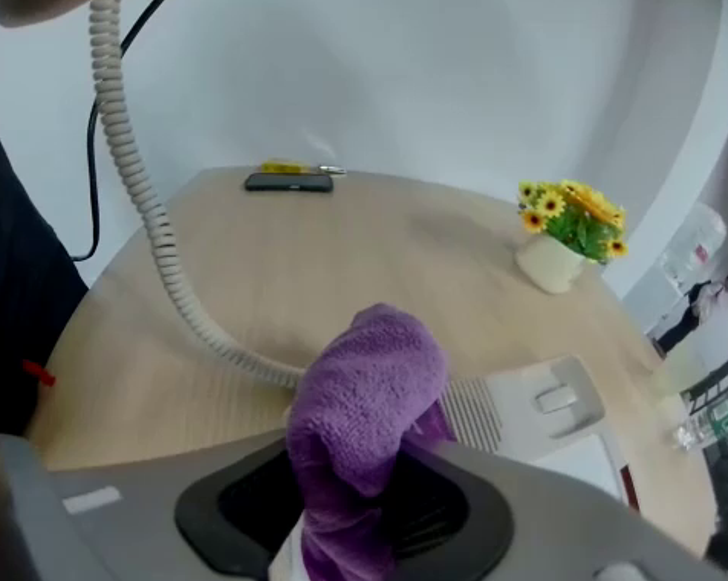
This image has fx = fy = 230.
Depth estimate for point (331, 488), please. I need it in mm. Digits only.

70

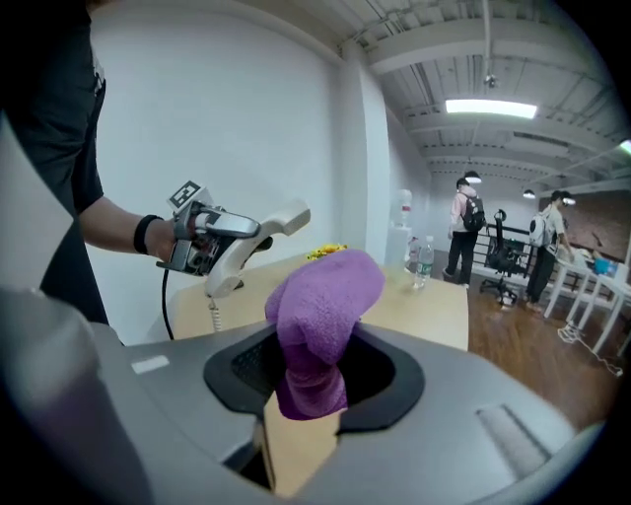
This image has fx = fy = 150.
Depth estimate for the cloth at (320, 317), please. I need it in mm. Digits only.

78

